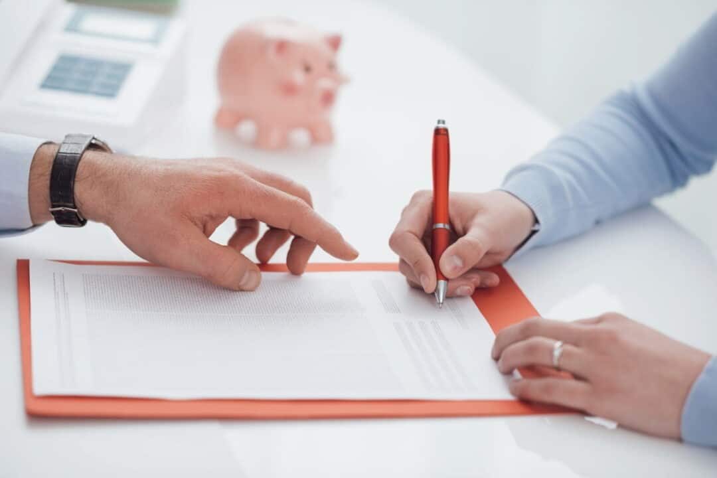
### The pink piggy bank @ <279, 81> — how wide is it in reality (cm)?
11.1 cm

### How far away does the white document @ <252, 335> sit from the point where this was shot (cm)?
75.1 cm

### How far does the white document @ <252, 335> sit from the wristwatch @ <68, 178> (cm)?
17.8 cm

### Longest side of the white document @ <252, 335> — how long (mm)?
280 mm

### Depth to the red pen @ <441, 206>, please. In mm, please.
836 mm

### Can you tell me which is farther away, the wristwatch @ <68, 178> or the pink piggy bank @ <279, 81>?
the pink piggy bank

